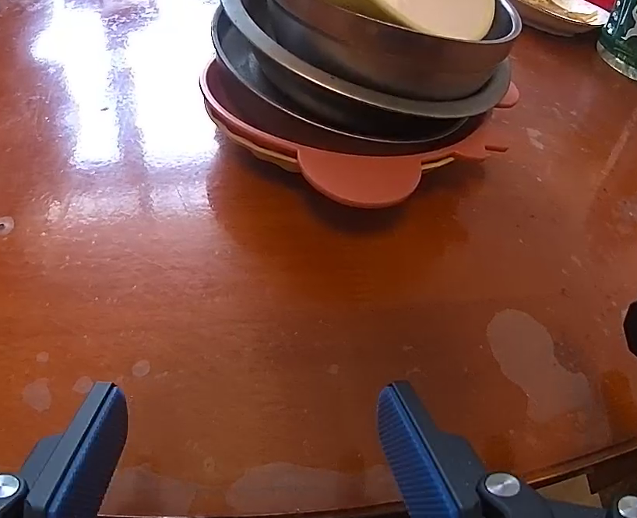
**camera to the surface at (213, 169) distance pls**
21.5 centimeters

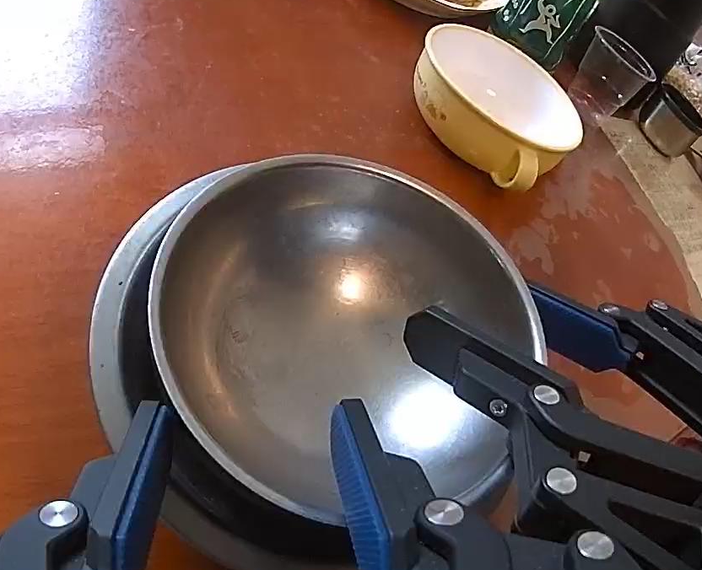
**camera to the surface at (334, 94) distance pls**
29.3 centimeters

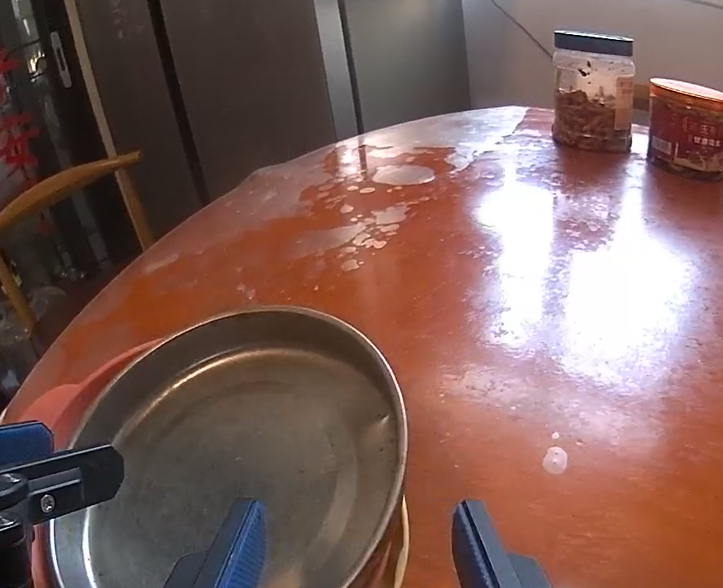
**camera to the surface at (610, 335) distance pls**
24.6 centimeters

